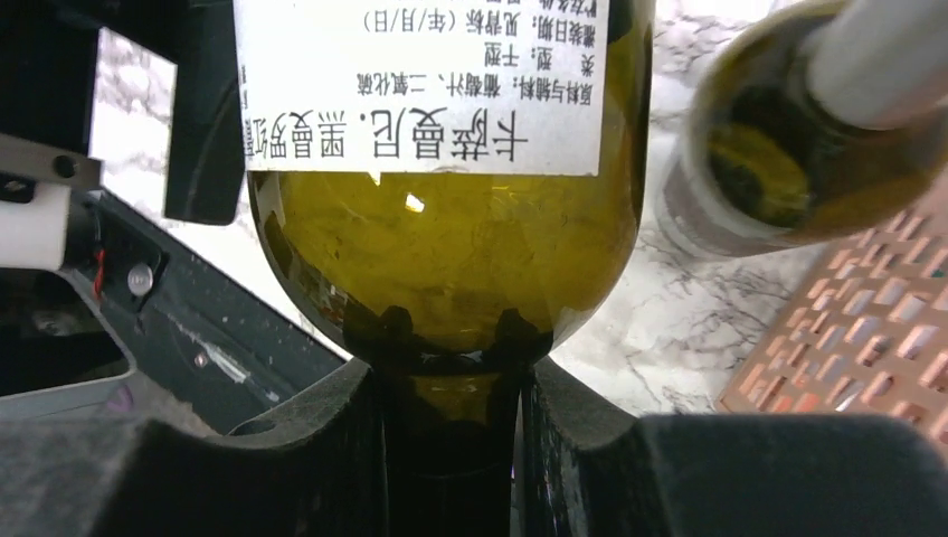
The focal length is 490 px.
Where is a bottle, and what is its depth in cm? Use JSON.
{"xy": [448, 239], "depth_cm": 7.5}
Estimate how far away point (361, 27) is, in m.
0.070
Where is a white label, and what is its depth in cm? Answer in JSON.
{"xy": [392, 84], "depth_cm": 7.0}
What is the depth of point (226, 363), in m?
0.431
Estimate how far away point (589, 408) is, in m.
0.081
